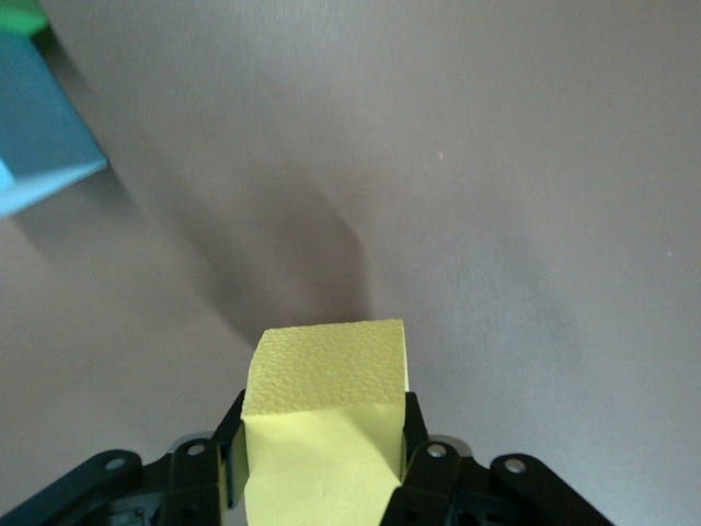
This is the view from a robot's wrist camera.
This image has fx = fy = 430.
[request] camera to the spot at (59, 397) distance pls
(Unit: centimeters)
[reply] 25.0 centimeters.
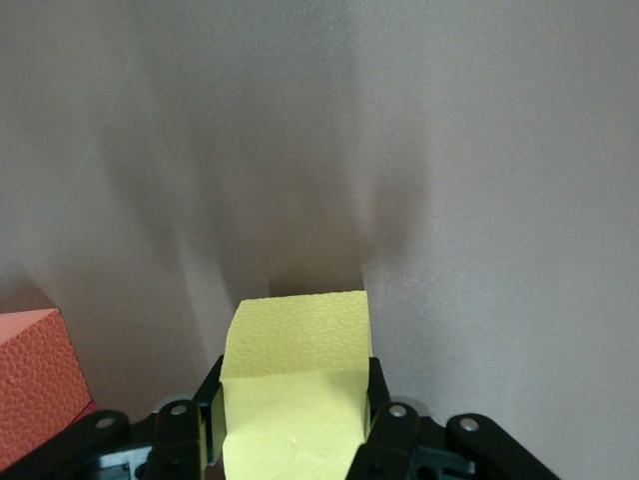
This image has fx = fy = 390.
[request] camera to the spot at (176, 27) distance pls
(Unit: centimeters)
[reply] 15.9 centimeters.
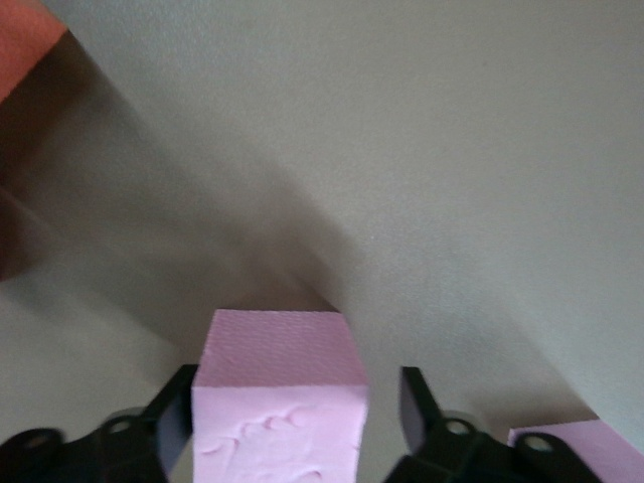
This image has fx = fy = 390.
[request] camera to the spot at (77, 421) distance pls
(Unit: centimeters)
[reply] 18.9 centimeters.
